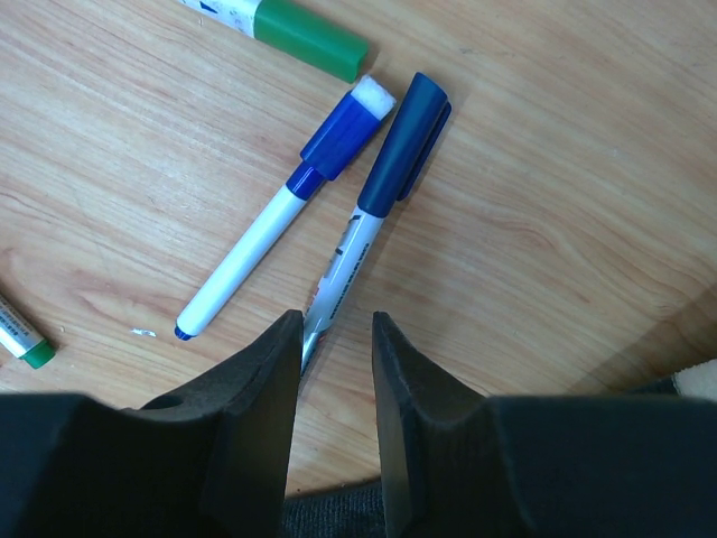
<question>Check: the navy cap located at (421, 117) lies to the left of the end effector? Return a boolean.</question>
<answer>False</answer>
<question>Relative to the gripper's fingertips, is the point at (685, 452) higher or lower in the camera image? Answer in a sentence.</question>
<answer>In the camera image, the point at (685, 452) appears lower than the gripper's fingertips.</answer>
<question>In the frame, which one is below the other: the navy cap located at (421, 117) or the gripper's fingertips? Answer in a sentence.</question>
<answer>The gripper's fingertips appear below the navy cap located at (421, 117) in the frame.</answer>
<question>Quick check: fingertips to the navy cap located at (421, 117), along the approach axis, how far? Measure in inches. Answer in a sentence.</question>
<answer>Measured along the approach axis, the fingertips are short of the navy cap located at (421, 117) by 1.2 inches.</answer>
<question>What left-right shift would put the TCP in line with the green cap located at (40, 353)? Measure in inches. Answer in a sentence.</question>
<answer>Centering the tool tip on the green cap located at (40, 353) calls for a sideways translation of 4.5 inches left.</answer>
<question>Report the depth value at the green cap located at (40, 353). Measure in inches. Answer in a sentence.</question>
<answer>The estimated depth of the green cap located at (40, 353) from the camera is 6.5 inches.</answer>
